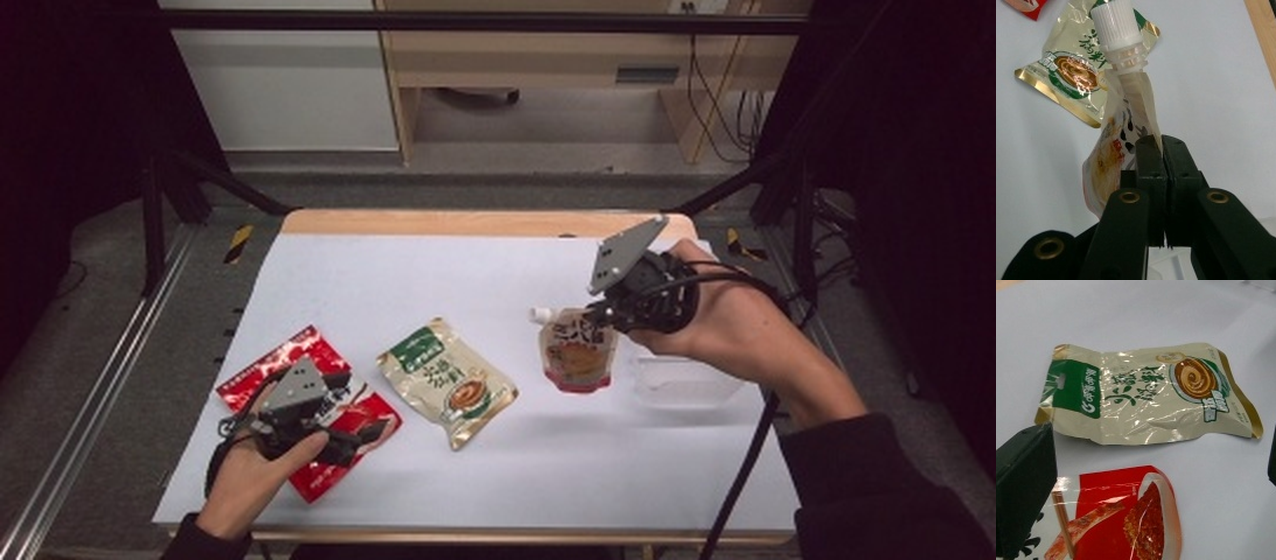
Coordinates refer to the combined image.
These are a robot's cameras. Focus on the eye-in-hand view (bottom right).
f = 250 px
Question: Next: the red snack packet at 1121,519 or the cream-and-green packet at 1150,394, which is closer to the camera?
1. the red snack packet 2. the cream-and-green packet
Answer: 1

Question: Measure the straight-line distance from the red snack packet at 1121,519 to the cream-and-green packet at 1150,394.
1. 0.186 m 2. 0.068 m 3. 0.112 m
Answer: 3

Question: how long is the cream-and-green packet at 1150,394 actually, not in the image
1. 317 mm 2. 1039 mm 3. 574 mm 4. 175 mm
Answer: 4

